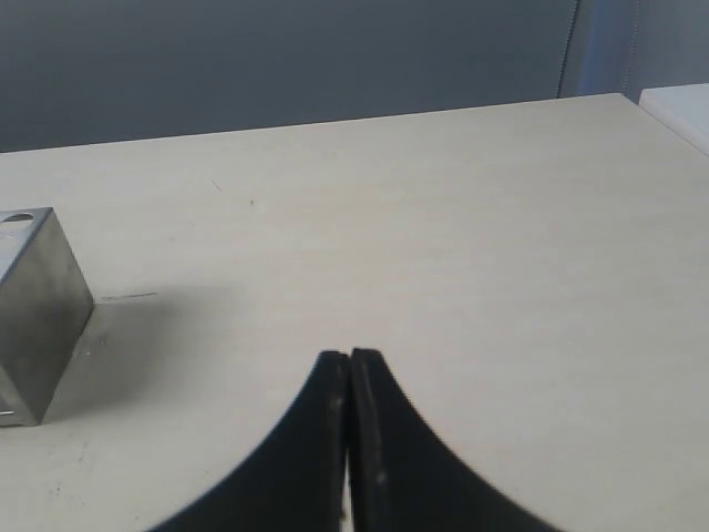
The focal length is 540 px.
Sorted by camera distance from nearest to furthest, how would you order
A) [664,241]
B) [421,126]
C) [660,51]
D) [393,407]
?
[393,407] < [664,241] < [421,126] < [660,51]

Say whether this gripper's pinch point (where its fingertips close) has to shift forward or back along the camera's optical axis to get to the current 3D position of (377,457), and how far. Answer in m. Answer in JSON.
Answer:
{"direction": "back", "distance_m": 0.044}

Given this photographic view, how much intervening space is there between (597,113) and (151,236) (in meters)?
0.495

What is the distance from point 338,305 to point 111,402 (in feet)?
0.523

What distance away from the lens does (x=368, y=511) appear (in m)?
0.071

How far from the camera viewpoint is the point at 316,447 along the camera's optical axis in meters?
0.078

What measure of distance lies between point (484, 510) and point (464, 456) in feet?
0.822

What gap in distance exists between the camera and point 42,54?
0.886 m

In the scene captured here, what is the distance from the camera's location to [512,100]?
2.936 feet

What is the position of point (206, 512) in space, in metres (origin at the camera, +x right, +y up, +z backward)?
(-0.016, -0.030, -0.061)

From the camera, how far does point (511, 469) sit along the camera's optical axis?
28.7cm

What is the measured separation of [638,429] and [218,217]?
1.210ft

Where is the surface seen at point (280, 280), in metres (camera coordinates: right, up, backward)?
(-0.056, -0.029, -0.426)

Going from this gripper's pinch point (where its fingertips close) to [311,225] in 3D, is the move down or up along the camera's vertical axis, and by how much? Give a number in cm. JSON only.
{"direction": "up", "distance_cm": 4.8}

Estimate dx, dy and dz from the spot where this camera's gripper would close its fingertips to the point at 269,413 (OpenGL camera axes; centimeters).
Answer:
(-4.9, -7.0, -20.6)

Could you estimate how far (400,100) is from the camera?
2.966 feet

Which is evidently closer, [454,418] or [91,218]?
[454,418]

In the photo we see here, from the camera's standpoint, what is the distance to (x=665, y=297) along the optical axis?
37.9cm

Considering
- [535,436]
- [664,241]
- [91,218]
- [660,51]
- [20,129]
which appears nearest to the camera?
[535,436]

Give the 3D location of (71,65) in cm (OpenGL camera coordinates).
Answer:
(-45.7, 28.9, -89.6)

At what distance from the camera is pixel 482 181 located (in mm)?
523

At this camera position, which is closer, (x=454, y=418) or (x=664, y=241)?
(x=454, y=418)

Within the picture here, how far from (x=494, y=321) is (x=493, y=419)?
78mm

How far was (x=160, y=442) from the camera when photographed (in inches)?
12.46

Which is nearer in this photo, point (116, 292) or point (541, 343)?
point (541, 343)

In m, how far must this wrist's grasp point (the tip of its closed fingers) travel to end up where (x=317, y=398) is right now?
0.028

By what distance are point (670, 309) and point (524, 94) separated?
0.598 metres
